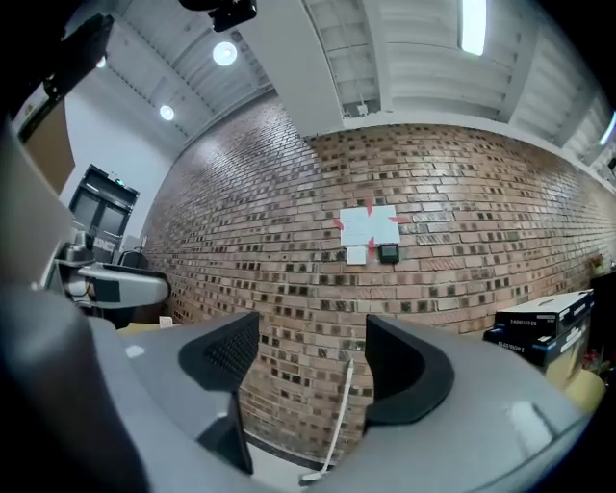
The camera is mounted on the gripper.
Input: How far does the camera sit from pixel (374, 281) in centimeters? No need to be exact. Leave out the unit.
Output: 63
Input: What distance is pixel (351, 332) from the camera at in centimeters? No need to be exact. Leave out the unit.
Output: 59
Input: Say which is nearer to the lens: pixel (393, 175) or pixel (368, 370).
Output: pixel (368, 370)
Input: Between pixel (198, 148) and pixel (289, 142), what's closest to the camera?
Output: pixel (289, 142)
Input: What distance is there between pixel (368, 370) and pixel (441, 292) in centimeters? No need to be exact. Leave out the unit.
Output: 48
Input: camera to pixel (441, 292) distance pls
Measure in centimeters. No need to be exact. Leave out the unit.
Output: 50
